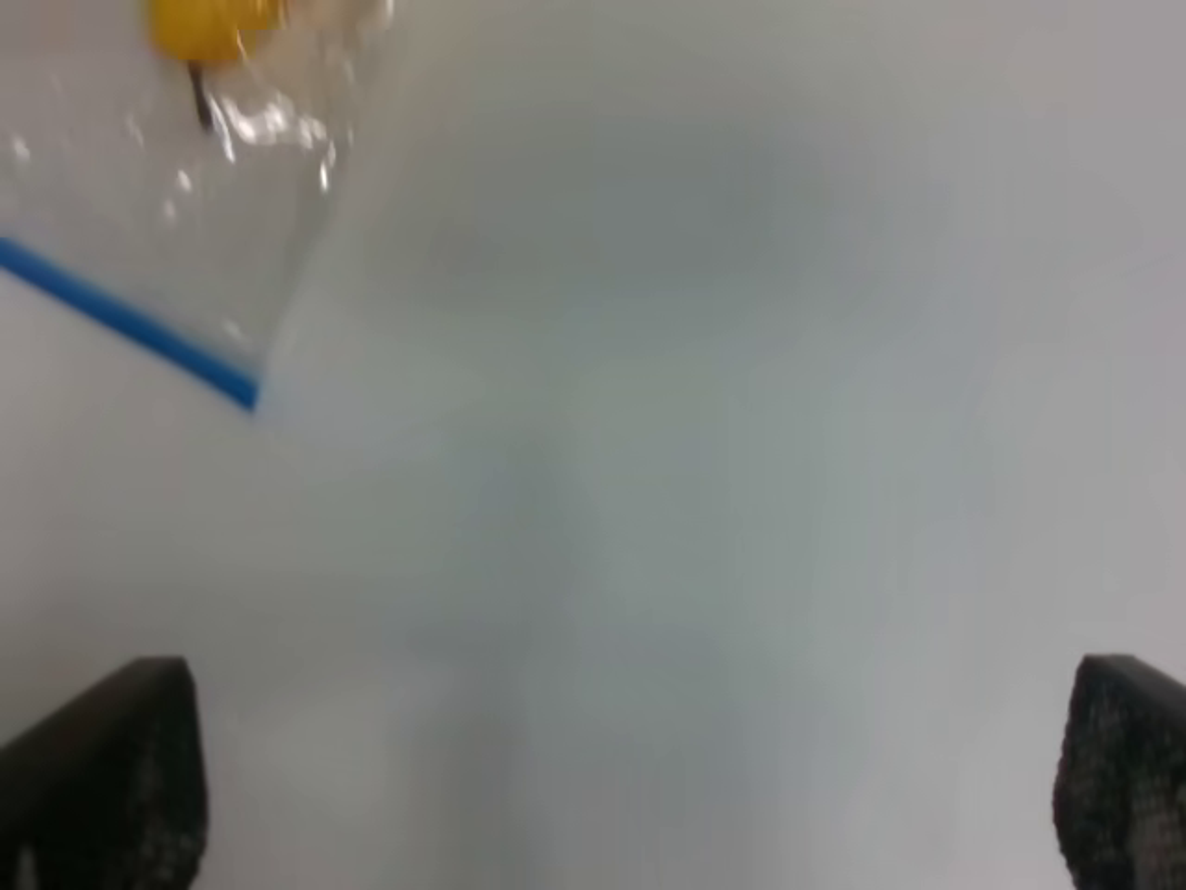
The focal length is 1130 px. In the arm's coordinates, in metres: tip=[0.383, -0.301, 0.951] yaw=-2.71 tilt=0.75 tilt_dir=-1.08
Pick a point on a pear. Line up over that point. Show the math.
Pear: pixel (204, 28)
Spot straight below the gripper: (625, 808)
Error right in the image ≈ -0.134 m
Error up in the image ≈ 0.245 m
Image right, in the arm's axes = (cos(yaw), sin(yaw)) = (cos(-2.71), sin(-2.71)) = (-0.908, -0.418)
Image up, in the arm's axes = (-sin(yaw), cos(yaw)) = (0.418, -0.908)
Move = error right × image right + error up × image up = -0.134 × (-0.908, -0.418) + 0.245 × (0.418, -0.908) = (0.224, -0.166) m
Goal = tip + move = (0.383, -0.301) + (0.224, -0.166) = (0.607, -0.467) m
Distance to move = √(0.224² + (-0.166)²) = 0.279 m
Lined up already (within 0.02 m)? 0.279 ≥ 0.02, so no
